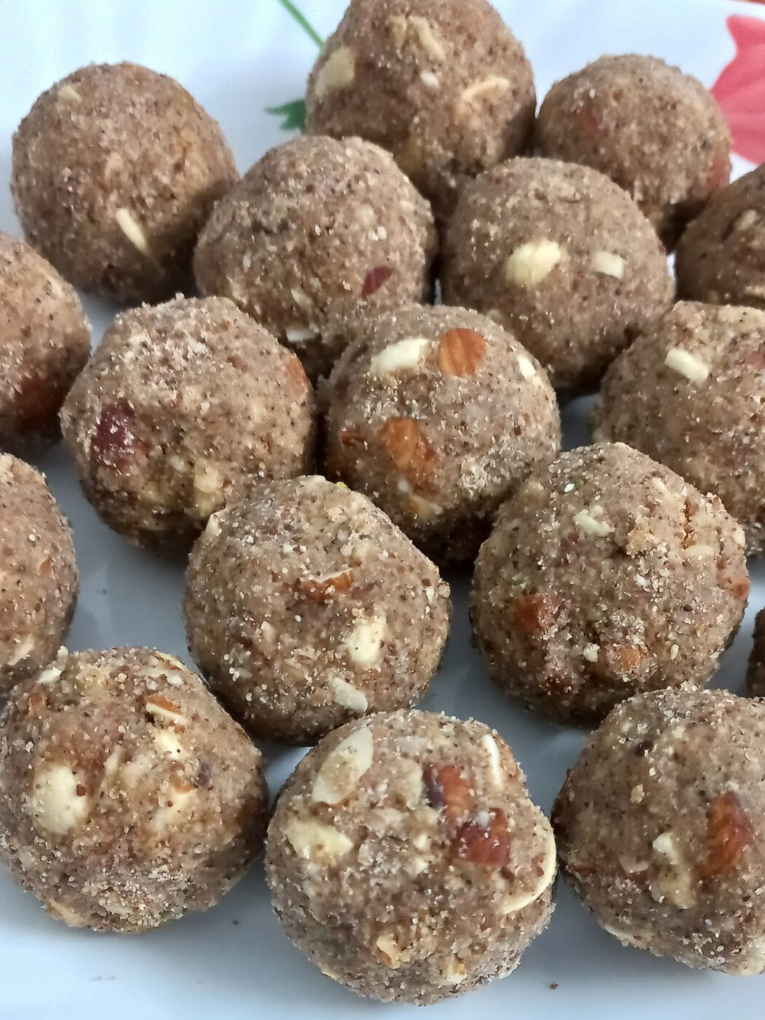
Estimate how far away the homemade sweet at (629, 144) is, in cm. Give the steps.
Endpoints: (562, 79), (715, 191)
Real span ≈ 3.7 cm
Apparent span = √((715 - 562)² + (191 - 79)²) = 190 px
Focal length ≈ 1340 px
Depth = focal length × real span / apparent span = 1340 × 3.7 / 190 = 26.1 cm
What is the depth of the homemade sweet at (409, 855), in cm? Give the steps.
Endpoints: (411, 708), (409, 1003)
Real span ≈ 3.7 cm
Apparent span = √((411 - 409)² + (1003 - 708)²) = 295 px
Depth = focal length × real span / apparent span = 1340 × 3.7 / 295 = 16.8 cm
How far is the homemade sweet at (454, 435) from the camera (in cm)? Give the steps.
Endpoints: (348, 345), (518, 483)
Real span ≈ 3.4 cm
Apparent span = √((518 - 348)² + (483 - 345)²) = 219 px
Depth = focal length × real span / apparent span = 1340 × 3.4 / 219 = 20.8 cm
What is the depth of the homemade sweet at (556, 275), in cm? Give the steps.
Endpoints: (465, 184), (644, 327)
Real span ≈ 4.1 cm
Apparent span = √((644 - 465)² + (327 - 184)²) = 229 px
Depth = focal length × real span / apparent span = 1340 × 4.1 / 229 = 24.0 cm
